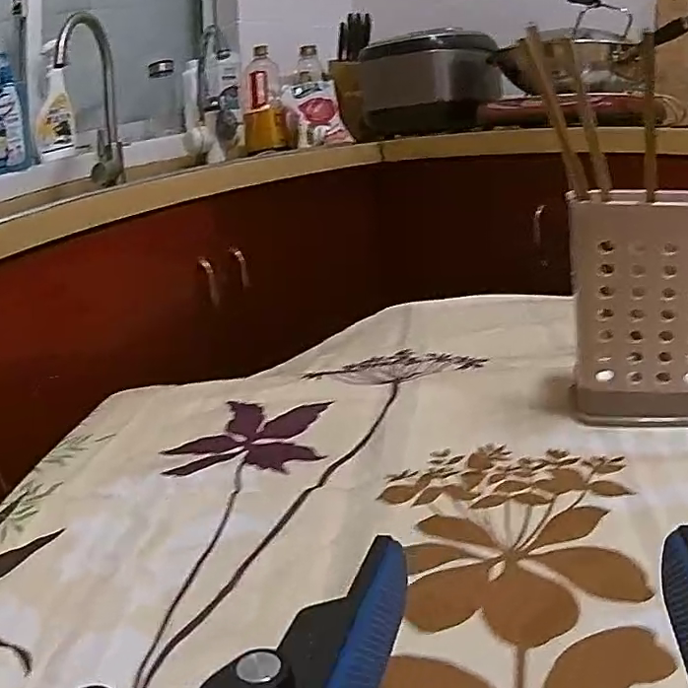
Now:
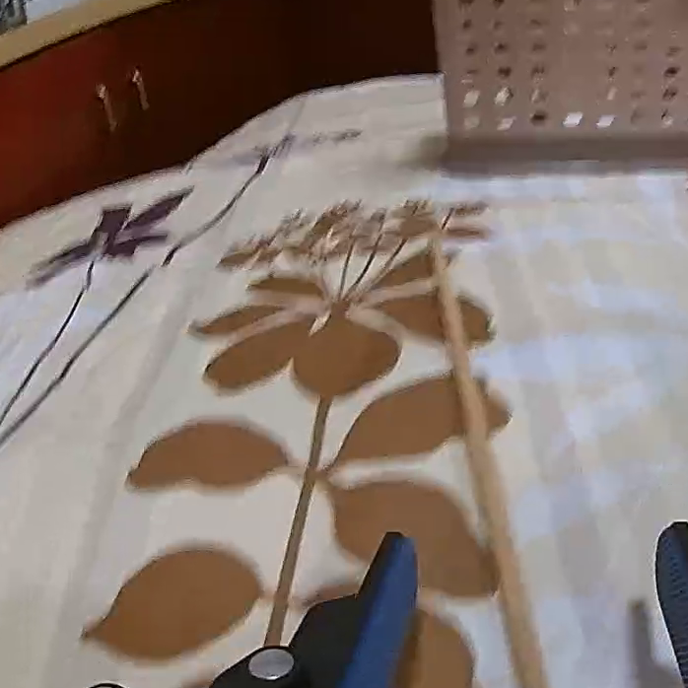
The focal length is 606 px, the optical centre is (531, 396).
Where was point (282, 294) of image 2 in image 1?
[452, 536]
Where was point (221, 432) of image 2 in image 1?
[428, 669]
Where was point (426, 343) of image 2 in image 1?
[598, 599]
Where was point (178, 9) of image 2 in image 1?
[276, 190]
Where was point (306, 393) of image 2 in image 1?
[501, 640]
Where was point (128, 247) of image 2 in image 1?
[275, 457]
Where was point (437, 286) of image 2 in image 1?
[594, 542]
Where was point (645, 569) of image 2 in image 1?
out of view
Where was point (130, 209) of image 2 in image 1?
[263, 409]
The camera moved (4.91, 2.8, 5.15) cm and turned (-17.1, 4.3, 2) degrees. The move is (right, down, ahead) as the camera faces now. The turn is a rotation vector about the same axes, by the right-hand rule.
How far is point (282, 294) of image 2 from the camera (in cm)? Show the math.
In image 1: (452, 536)
Lens distortion: too large to triangulate
Depth by eye ≈ 24.8 cm
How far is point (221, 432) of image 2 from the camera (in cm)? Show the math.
In image 1: (428, 669)
Lens distortion: too large to triangulate
Depth by eye ≈ 18.6 cm
